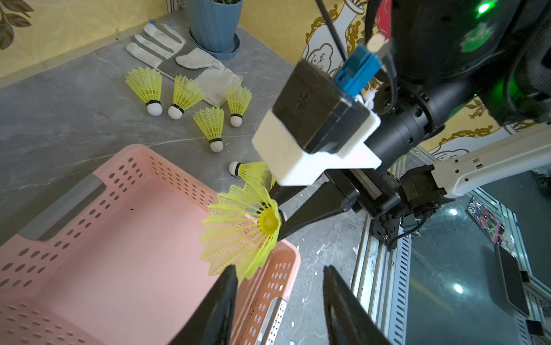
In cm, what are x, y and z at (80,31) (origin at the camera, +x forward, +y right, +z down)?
(40.3, -41.4, -26.6)

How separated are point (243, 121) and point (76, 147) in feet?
0.989

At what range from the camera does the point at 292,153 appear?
88mm

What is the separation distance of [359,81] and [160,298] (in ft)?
1.146

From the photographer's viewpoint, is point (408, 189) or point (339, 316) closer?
point (339, 316)

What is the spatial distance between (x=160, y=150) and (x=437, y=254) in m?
0.690

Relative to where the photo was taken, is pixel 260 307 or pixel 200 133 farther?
pixel 200 133

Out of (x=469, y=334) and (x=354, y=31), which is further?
(x=354, y=31)

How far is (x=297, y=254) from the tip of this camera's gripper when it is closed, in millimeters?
207

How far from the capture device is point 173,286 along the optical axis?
0.934 feet

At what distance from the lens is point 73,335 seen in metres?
0.221

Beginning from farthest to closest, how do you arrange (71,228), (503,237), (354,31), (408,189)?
1. (503,237)
2. (354,31)
3. (408,189)
4. (71,228)

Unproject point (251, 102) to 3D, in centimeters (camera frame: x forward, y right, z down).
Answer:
(49.9, -6.6, -15.7)

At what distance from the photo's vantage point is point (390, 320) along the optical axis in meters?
0.374

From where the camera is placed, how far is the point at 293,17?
0.599m

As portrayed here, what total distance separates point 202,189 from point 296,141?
23.8cm

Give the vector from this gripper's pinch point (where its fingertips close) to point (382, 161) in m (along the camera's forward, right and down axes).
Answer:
(0.048, 0.079, -0.054)

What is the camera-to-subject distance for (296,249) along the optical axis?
0.953 feet

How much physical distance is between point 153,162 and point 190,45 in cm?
35.1

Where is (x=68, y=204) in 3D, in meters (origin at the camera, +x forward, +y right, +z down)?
(0.222, -0.242, 0.040)

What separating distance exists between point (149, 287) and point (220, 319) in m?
0.282

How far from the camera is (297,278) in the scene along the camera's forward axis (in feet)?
1.159

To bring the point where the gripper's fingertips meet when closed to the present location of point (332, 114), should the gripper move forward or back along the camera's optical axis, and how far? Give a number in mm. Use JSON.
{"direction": "back", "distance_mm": 18}

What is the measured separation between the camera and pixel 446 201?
37.2 cm

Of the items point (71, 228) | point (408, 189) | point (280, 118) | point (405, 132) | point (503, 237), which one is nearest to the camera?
point (280, 118)

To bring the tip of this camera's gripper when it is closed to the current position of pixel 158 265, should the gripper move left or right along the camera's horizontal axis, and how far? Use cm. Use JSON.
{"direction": "left", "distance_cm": 17.9}

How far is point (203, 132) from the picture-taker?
1.310 ft
